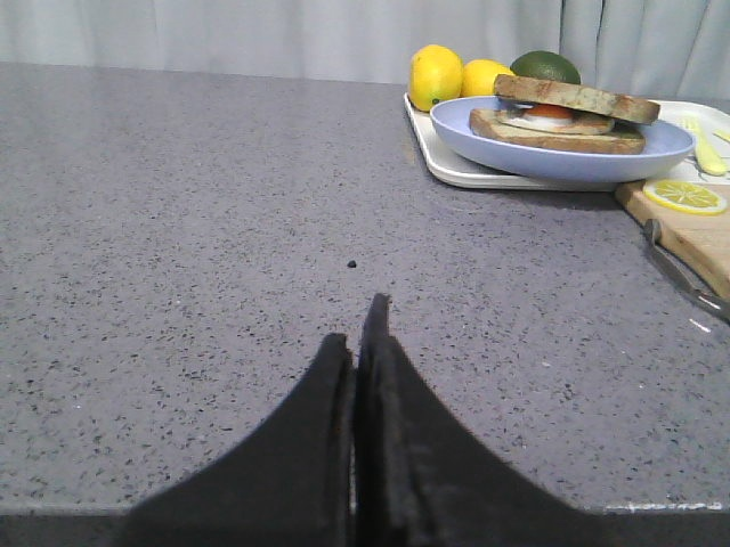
Operator: Under 0.8 metres from the camera, the spot at (589, 194)? Reply YES or NO.
Robot: YES
Operator: What's the depth to the spot at (575, 279)?
Robot: 0.346 metres
Operator: What depth does the camera see the spot at (676, 380) at?
Robot: 0.272 metres
